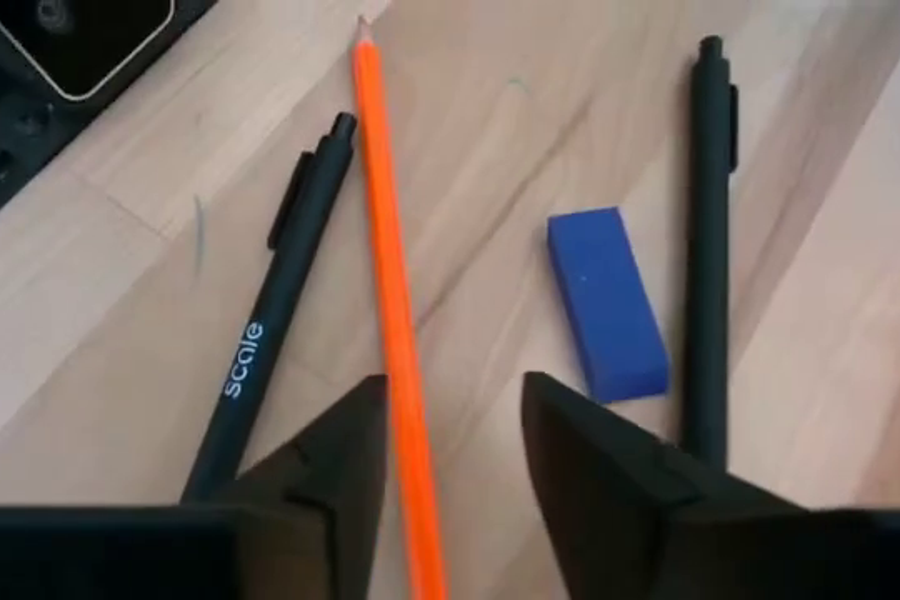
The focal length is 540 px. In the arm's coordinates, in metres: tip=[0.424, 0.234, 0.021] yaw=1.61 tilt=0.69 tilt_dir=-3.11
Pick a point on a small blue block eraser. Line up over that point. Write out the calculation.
Small blue block eraser: pixel (609, 304)
Spot straight below the gripper: (442, 411)
Gap right in the picture ≈ 0.041 m
Gap up in the picture ≈ 0.025 m
Picture right, in the arm's axes = (cos(yaw), sin(yaw)) = (cos(1.61), sin(1.61)) = (-0.039, 0.999)
Picture up, in the arm's axes = (-sin(yaw), cos(yaw)) = (-0.999, -0.039)
Move = gap right × picture right + gap up × picture up = 0.041 × (-0.039, 0.999) + 0.025 × (-0.999, -0.039) = (-0.027, 0.040) m
New position = tip + move = (0.424, 0.234) + (-0.027, 0.040) = (0.397, 0.274) m
Distance to move = √((-0.027)² + 0.040²) = 0.048 m
Lined up to begin with (within 0.02 m)? 0.048 ≥ 0.02, so no
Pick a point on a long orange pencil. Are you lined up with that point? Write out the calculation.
Long orange pencil: pixel (397, 317)
Spot straight below the gripper: (442, 411)
Gap right in the picture ≈ -0.011 m
Gap up in the picture ≈ 0.022 m
Picture right, in the arm's axes = (cos(yaw), sin(yaw)) = (cos(1.61), sin(1.61)) = (-0.039, 0.999)
Picture up, in the arm's axes = (-sin(yaw), cos(yaw)) = (-0.999, -0.039)
Move = gap right × picture right + gap up × picture up = -0.011 × (-0.039, 0.999) + 0.022 × (-0.999, -0.039) = (-0.022, -0.012) m
New position = tip + move = (0.424, 0.234) + (-0.022, -0.012) = (0.402, 0.222) m
Distance to move = √((-0.022)² + (-0.012)²) = 0.025 m
Lined up (within 0.02 m)? 0.025 ≥ 0.02, so no
